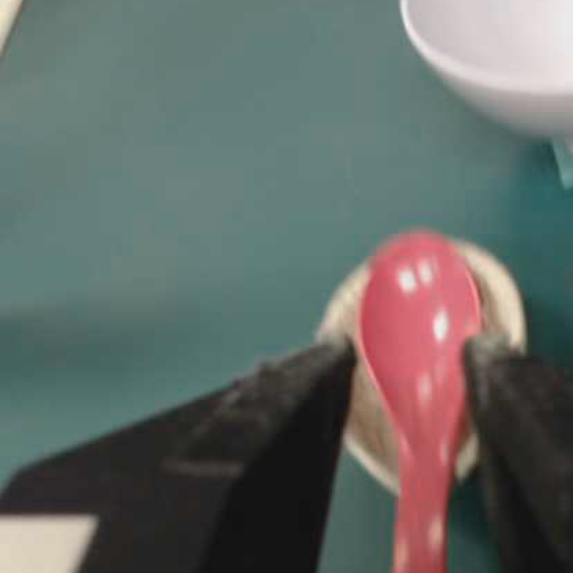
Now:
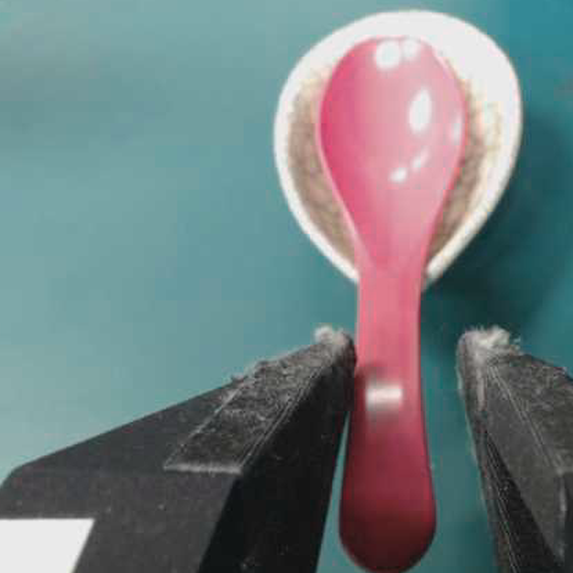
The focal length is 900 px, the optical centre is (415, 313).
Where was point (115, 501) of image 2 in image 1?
on the gripper
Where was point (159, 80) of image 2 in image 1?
[227, 318]
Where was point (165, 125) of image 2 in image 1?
[234, 358]
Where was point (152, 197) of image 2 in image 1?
hidden
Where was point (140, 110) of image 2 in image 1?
[213, 346]
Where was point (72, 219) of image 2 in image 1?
hidden
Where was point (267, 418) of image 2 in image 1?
on the gripper
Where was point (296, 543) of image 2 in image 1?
on the gripper
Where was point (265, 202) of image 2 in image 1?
hidden
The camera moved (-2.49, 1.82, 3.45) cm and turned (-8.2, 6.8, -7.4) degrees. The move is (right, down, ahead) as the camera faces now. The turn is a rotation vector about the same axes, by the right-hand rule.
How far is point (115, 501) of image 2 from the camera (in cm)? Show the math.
In image 1: it moves with the camera, so can't triangulate
Depth by eye ~ 8.0 cm
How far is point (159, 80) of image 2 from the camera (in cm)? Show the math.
In image 1: (227, 318)
Lens distortion: small
With the camera's turn undone = (227, 318) rotated by (8.2, -6.8, 7.4) degrees = (119, 154)
Disparity in y = 154 - 80 = 74 px
Pixels from centre = 154 - 313 = -159 px
Depth = (focal length * move down - pixels from centre * move ahead) / disparity = (900 * 1.82 - (-159) * 3.45) / 74 = (1638 - (-548.55)) / 74 = 2186.55 / 74 = 29.5 cm
